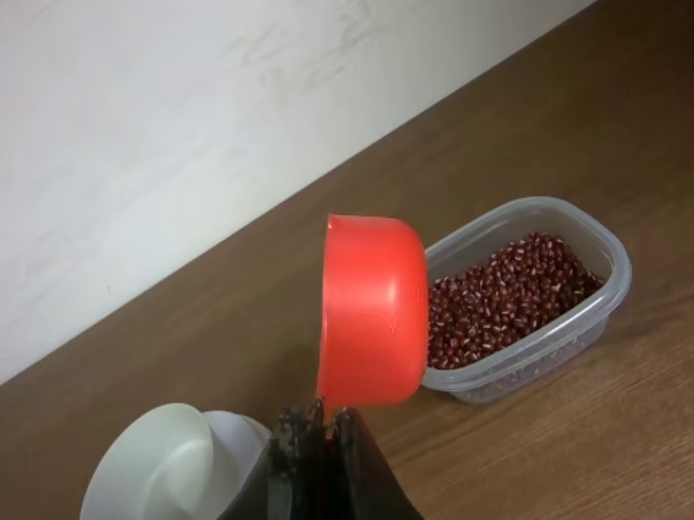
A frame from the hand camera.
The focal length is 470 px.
The surface at (412, 113): how much farther than the surface at (537, 367), in inches? A rough figure will do.
Answer:
Compared with the surface at (537, 367), the surface at (412, 113) is farther from the lens by 13 inches.
What's the camera's distance to the red scoop located at (369, 325), in inches? A rough figure will do.
Answer:
Measured from the camera, the red scoop located at (369, 325) is 4 inches away.
What is the depth value of the surface at (213, 480), in inches? A rough figure will do.
Answer:
Measured from the camera, the surface at (213, 480) is 12 inches away.
Give the depth of the surface at (613, 435) relative to the camera. Report lengths in inches. A rough figure will do.
Answer:
Judging by eye, the surface at (613, 435) is 12 inches from the camera.
Tell me the distance from the viewpoint to the surface at (206, 214). Report lengths in inches. A rough figure will do.
Answer:
Seen from the camera, the surface at (206, 214) lies at a depth of 25 inches.
Does the surface at (502, 150) appear closer to the camera than the surface at (311, 174) in this picture? Write 1 for yes and 0 for no.
Answer:
1
